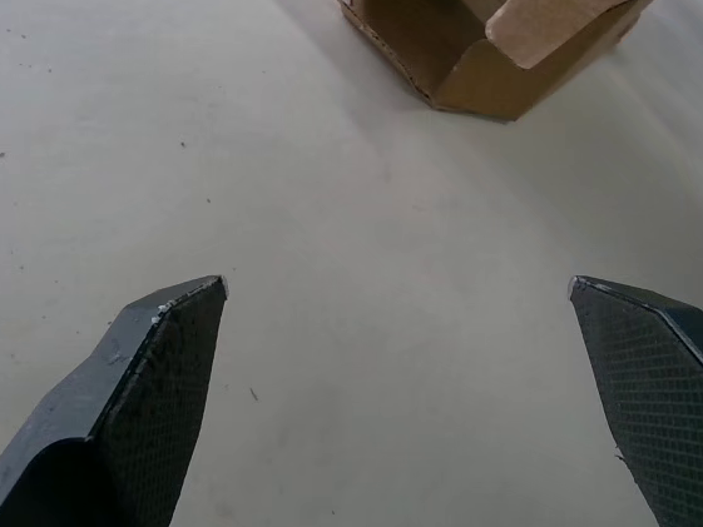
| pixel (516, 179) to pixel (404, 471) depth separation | 7 cm |
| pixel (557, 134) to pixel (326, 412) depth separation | 9 cm |
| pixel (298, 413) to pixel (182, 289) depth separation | 3 cm |
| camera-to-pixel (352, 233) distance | 15 cm |
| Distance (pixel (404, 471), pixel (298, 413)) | 3 cm |
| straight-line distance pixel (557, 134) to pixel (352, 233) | 12 cm |
